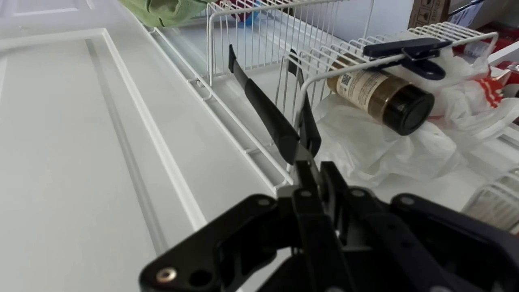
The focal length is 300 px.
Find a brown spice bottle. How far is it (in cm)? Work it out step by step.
Location: (381, 95)
Edge pixels: (368, 112), (392, 74)
Apparent size = √((392 − 368)² + (112 − 74)²) = 45 px
Physical size ≈ 4.0 cm
Distance = focal length × physical size ÷ apparent size = 300 × 4.0 ÷ 45 = 26.7 cm
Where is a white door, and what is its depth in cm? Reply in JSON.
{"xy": [101, 142], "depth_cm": 35.7}
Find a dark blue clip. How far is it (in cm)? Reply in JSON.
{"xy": [405, 53], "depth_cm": 27.1}
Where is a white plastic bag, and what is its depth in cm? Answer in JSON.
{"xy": [385, 150], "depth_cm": 29.0}
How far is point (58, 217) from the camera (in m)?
0.27
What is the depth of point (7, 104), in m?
0.41
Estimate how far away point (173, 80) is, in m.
0.47
